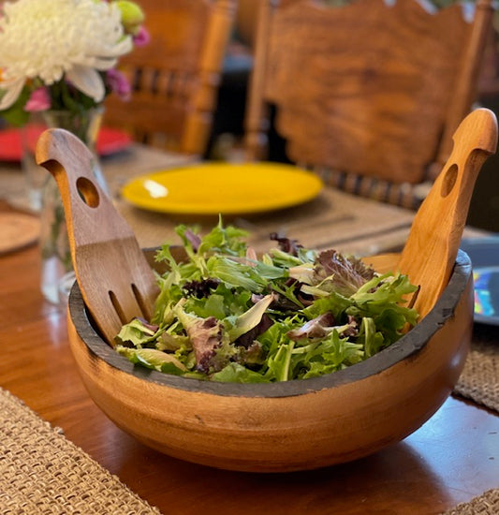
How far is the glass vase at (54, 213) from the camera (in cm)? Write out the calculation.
Edge pixels: (66, 111), (61, 305)
Real size ~ 23.0 cm
Size in the image = sqrt((66 - 61)**2 + (305 - 111)**2) = 194 px
Focal length ~ 800 px
Distance from the camera = focal length * real size / size in the image = 800 * 23.0 / 194 = 94.8 cm
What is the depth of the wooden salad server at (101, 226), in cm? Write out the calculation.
Edge pixels: (42, 133), (134, 318)
Real size ~ 17.8 cm
Size in the image = sqrt((134 - 42)**2 + (318 - 133)**2) = 207 px
Distance from the camera = focal length * real size / size in the image = 800 * 17.8 / 207 = 68.8 cm
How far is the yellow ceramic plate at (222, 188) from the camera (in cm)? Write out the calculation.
Edge pixels: (122, 188), (323, 188)
Real size ~ 33.8 cm
Size in the image = 323 - 122 = 201 px
Distance from the camera = focal length * real size / size in the image = 800 * 33.8 / 201 = 134.5 cm
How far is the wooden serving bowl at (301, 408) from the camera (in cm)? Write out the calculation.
Edge pixels: (71, 353), (472, 320)
Real size ~ 25.4 cm
Size in the image = sqrt((472 - 71)**2 + (353 - 320)**2) = 402 px
Distance from the camera = focal length * real size / size in the image = 800 * 25.4 / 402 = 50.5 cm
